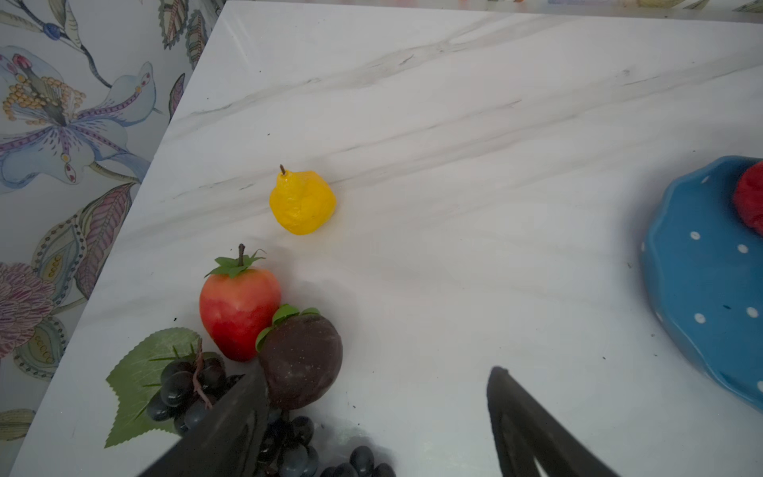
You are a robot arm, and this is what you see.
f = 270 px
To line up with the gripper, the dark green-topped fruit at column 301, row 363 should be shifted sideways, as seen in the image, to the right.
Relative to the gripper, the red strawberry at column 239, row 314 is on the left.
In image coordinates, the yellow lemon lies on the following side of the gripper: left.
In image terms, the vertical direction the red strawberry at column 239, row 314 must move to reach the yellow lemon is up.
